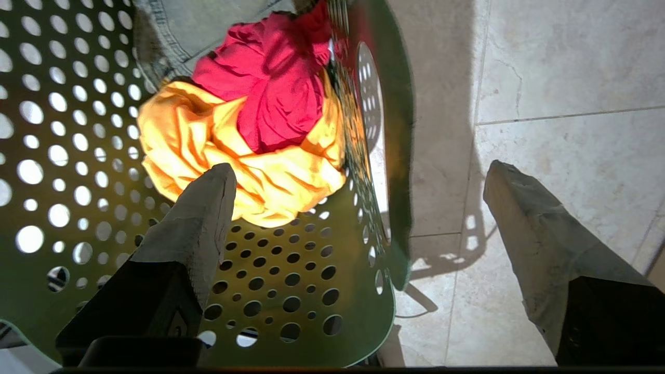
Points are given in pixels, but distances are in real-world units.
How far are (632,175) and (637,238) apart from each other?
149 millimetres

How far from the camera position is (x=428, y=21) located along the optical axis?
43.9 centimetres

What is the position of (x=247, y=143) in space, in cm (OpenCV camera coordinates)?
(-9.8, -4.8, 36.9)

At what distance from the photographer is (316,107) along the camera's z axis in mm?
353

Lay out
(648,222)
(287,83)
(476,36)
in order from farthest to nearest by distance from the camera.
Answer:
1. (648,222)
2. (476,36)
3. (287,83)

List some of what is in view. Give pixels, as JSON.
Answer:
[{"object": "wall", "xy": [291, 270]}]

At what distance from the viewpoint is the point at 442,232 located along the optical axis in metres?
0.597

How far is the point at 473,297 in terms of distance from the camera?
67.5 cm

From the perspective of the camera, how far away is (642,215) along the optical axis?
0.583 meters

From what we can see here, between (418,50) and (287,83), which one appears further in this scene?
(418,50)

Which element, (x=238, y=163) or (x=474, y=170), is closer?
(x=238, y=163)

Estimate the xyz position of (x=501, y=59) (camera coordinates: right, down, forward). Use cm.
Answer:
(23.2, -17.6, 46.5)

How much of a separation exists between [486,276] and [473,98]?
35.7cm

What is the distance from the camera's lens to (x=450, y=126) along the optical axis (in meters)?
0.505

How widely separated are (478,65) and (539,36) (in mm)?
87

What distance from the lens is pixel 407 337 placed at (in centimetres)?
72.2

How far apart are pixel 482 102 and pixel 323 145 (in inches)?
10.52

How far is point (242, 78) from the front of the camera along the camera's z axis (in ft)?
1.149
